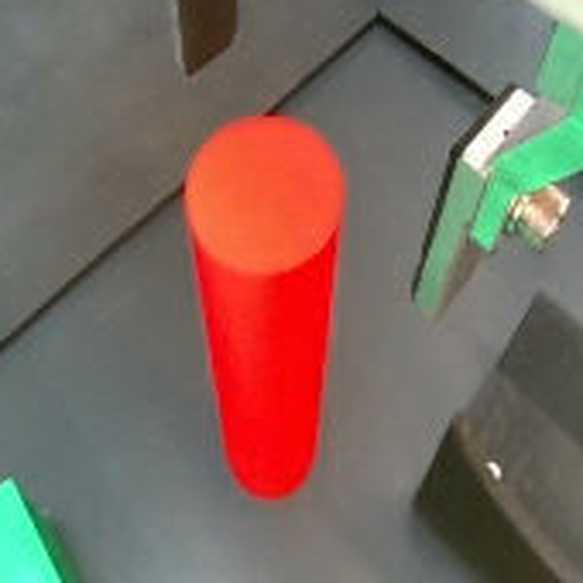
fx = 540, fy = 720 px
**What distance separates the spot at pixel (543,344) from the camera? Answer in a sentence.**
The camera is separated from the spot at pixel (543,344) by 0.293 meters.

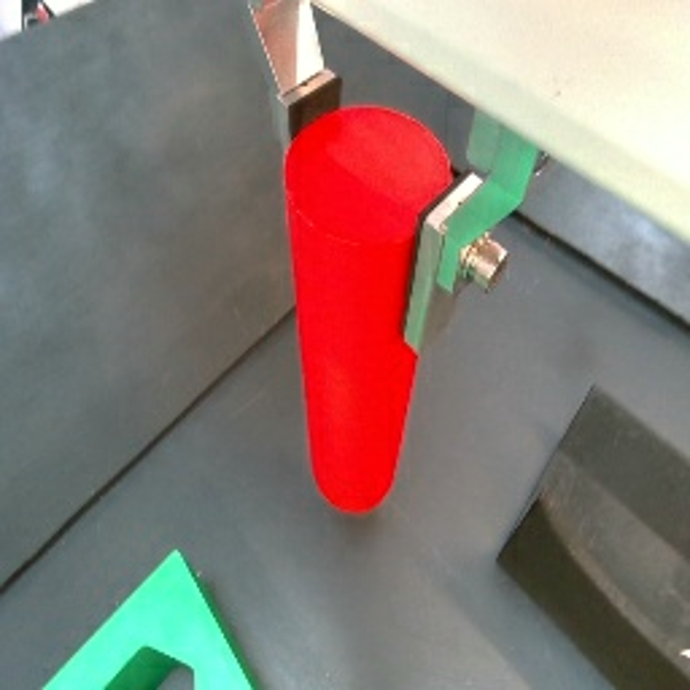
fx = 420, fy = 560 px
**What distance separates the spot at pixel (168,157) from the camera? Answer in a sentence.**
The camera is separated from the spot at pixel (168,157) by 0.302 meters.

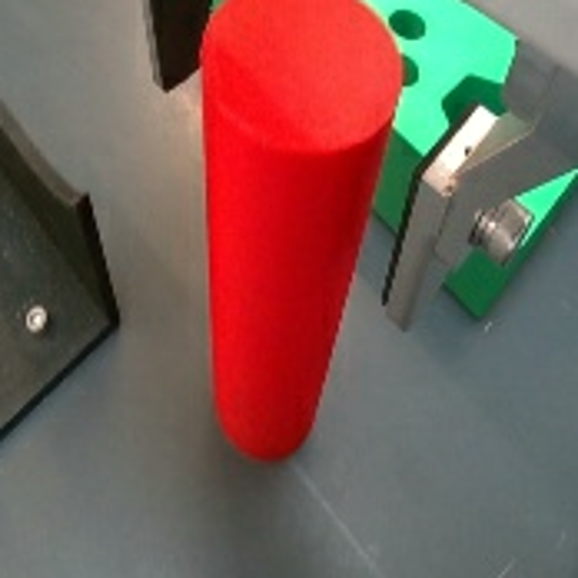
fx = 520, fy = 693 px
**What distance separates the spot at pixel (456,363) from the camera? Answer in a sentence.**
The camera is separated from the spot at pixel (456,363) by 0.267 meters.

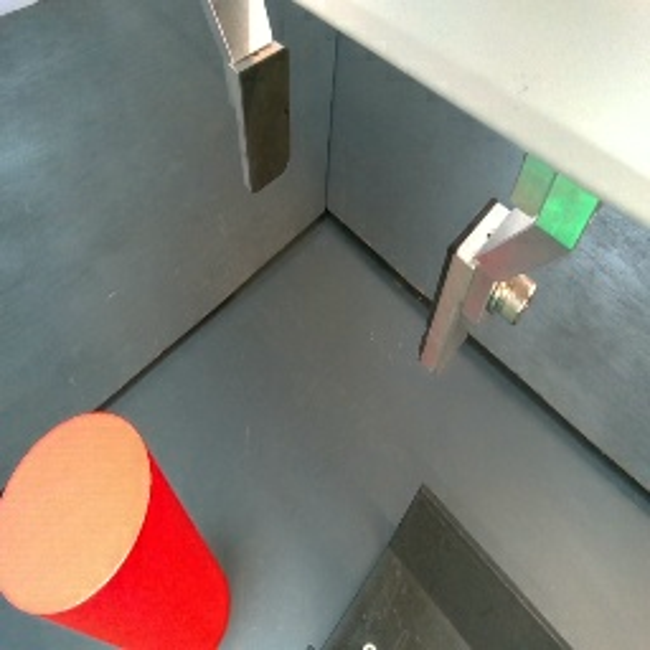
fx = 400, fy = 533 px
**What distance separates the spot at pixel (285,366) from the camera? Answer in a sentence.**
The camera is separated from the spot at pixel (285,366) by 0.334 meters.

